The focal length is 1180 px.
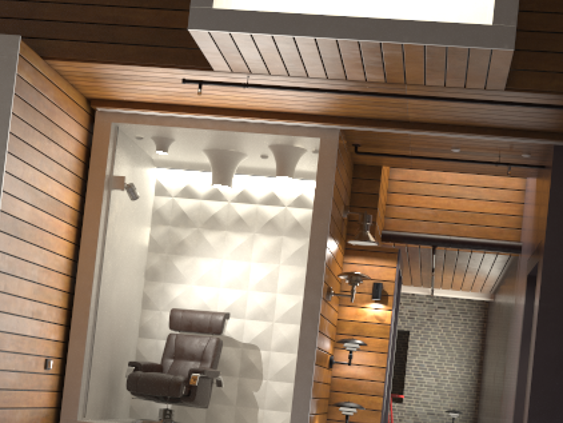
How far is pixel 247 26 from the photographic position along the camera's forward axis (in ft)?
24.4

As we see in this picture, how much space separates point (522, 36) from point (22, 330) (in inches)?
160

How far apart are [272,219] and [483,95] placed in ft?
10.9

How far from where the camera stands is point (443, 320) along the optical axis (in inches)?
734

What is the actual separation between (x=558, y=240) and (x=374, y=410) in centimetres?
258

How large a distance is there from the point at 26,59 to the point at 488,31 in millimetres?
3166

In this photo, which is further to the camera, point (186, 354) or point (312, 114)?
point (186, 354)

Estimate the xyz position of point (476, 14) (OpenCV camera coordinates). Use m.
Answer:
(1.46, -1.46, 9.04)

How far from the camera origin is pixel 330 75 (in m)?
8.21

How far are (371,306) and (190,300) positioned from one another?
5.62 ft

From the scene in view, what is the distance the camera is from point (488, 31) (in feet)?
23.8

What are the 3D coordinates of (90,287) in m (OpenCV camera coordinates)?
(-1.56, 0.62, 9.57)

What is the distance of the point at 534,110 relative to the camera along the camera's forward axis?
8.55m

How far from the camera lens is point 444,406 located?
18416 millimetres

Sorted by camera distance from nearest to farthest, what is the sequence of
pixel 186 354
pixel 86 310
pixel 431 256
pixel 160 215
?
pixel 86 310
pixel 186 354
pixel 160 215
pixel 431 256

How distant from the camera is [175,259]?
11234 millimetres

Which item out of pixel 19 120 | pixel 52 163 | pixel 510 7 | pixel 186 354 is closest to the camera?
pixel 510 7

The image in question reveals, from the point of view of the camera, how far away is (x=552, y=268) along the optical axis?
30.5 feet

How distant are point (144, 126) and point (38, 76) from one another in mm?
1447

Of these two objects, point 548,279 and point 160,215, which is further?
point 160,215

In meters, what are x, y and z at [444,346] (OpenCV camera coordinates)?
(2.57, 2.12, 18.56)

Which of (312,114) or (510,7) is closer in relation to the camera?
(510,7)

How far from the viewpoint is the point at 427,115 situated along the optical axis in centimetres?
903
